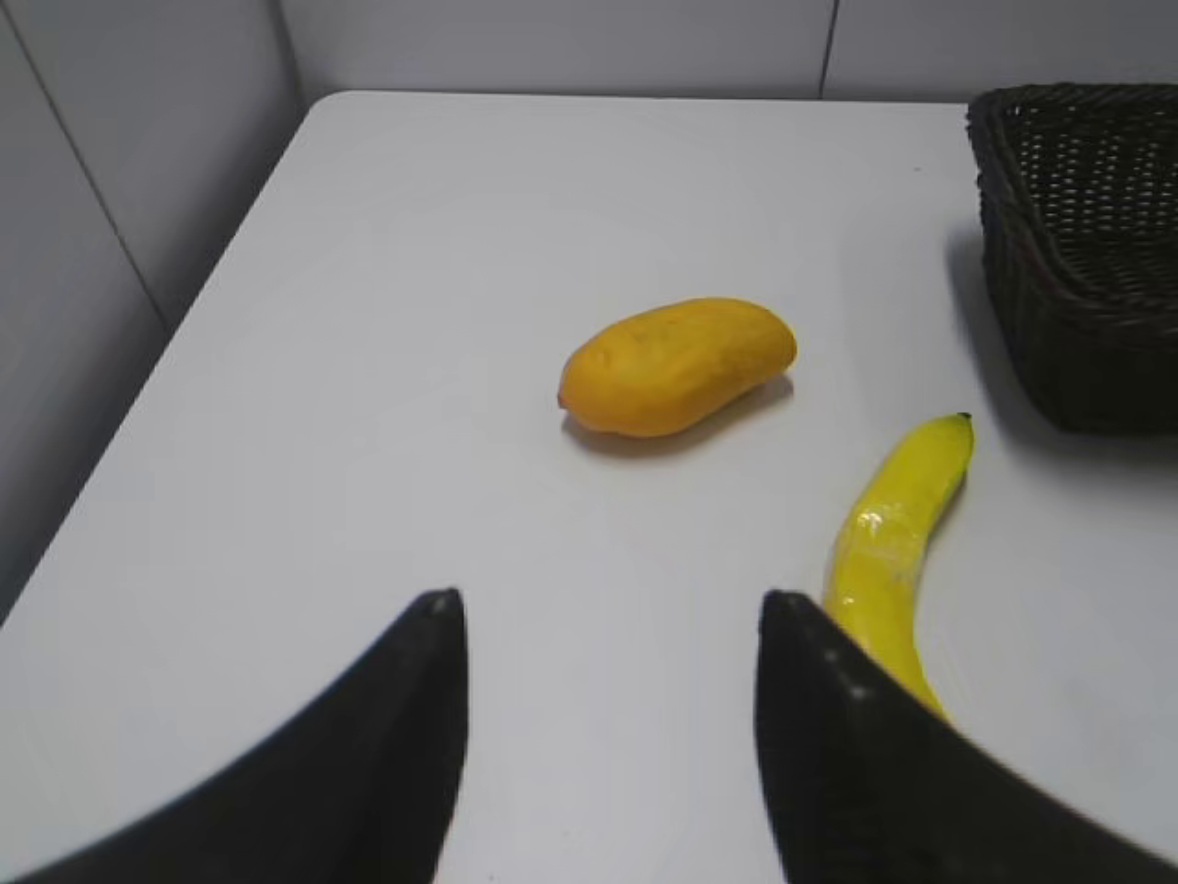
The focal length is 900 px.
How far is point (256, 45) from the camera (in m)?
0.626
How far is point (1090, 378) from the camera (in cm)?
39.6
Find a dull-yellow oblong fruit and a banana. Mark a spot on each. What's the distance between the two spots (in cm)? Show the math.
Dull-yellow oblong fruit: at (665, 367), depth ≈ 39.1 cm
Banana: at (886, 533), depth ≈ 36.3 cm
Offset across the image ≈ 10.9 cm
Depth offset = 39.1 - 36.3 = 2.8 cm
Distance = sqrt(offset across the image^2 + depth offset^2) = sqrt(10.9^2 + 2.8^2) = 11.3 cm
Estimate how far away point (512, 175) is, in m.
0.586
